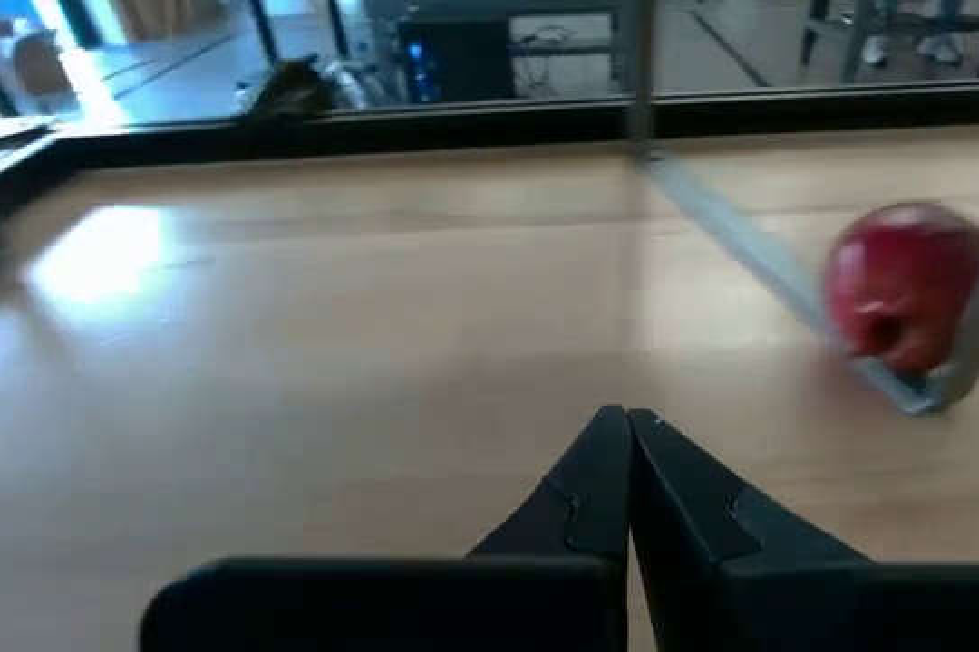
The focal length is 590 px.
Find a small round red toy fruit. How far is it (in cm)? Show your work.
Position in the image: (912, 252)
Edge pixels: (867, 356), (930, 204)
Size in pixels = √((930 − 867)² + (356 − 204)²) = 165 px
Actual size ≈ 5.0 cm
Distance = focal length × actual size / size in pixels = 590 × 5.0 / 165 = 17.9 cm
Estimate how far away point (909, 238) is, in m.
0.173
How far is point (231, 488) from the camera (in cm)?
15.2
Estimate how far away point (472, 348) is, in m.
0.193
